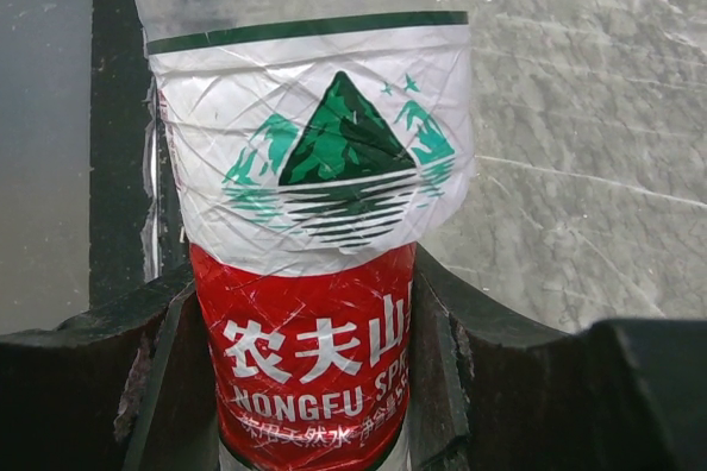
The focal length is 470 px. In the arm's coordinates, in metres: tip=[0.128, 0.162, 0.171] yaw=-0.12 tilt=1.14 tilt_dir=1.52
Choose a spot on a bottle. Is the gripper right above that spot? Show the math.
Bottle: pixel (308, 66)
Spot straight below the gripper: (318, 241)
Offset right in the image ≈ 0.016 m (measured parallel to the ground, though from here the point appears left of the landing spot)
Offset up in the image ≈ 0.013 m
Image right, in the arm's axes = (cos(yaw), sin(yaw)) = (cos(-0.12), sin(-0.12)) = (0.993, -0.120)
Image up, in the arm's axes = (-sin(yaw), cos(yaw)) = (0.120, 0.993)
Move = offset right * image right + offset up * image up = 0.016 * (0.993, -0.120) + 0.013 * (0.120, 0.993) = (0.017, 0.011) m
New position = tip + move = (0.128, 0.162) + (0.017, 0.011) = (0.145, 0.173) m
Length of the move = sqrt(0.017^2 + 0.011^2) = 0.02025 m
Lined up (within 0.02 m)? 0.02025 >= 0.02, so no
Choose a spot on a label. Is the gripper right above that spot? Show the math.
Label: pixel (319, 134)
Spot straight below the gripper: (318, 241)
Offset right in the image ≈ 0.017 m
Offset up in the image ≈ 0.004 m
Image right, in the arm's axes = (cos(yaw), sin(yaw)) = (cos(-0.12), sin(-0.12)) = (0.993, -0.120)
Image up, in the arm's axes = (-sin(yaw), cos(yaw)) = (0.120, 0.993)
Move = offset right * image right + offset up * image up = 0.017 * (0.993, -0.120) + 0.004 * (0.120, 0.993) = (0.017, 0.002) m
New position = tip + move = (0.128, 0.162) + (0.017, 0.002) = (0.145, 0.164) m
Length of the move = sqrt(0.017^2 + 0.002^2) = 0.017 m
Lined up (within 0.02 m)? 0.017 < 0.02, so yes
